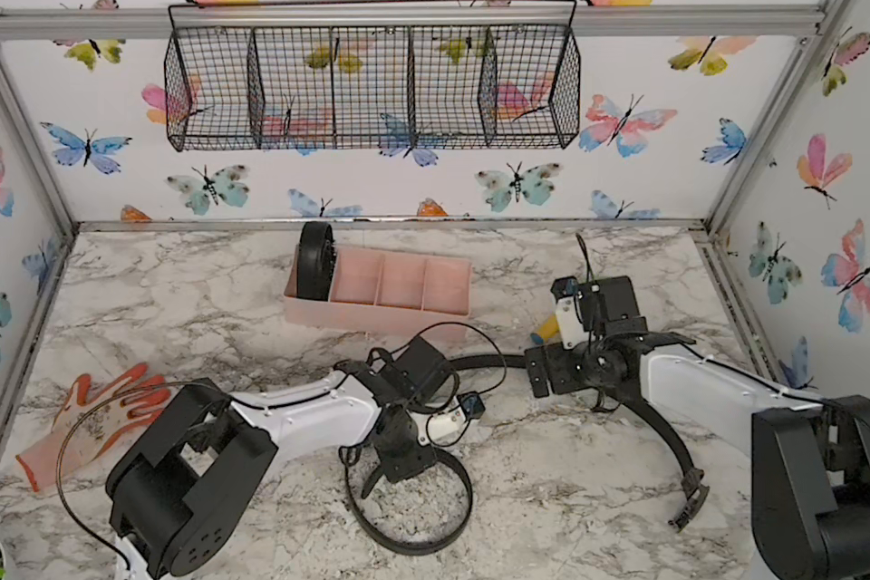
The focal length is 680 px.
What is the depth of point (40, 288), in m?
1.201
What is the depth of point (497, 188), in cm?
124.0
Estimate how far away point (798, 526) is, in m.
0.478
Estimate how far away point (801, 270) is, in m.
1.047
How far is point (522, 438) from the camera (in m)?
0.971
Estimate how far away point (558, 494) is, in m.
0.919
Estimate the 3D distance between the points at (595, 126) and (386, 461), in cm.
66.4
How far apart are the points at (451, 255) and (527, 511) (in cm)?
46.2
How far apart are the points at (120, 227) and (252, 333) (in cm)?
37.2
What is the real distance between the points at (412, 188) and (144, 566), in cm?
84.7
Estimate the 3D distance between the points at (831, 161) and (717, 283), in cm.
26.8
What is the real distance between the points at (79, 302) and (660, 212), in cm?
104.5
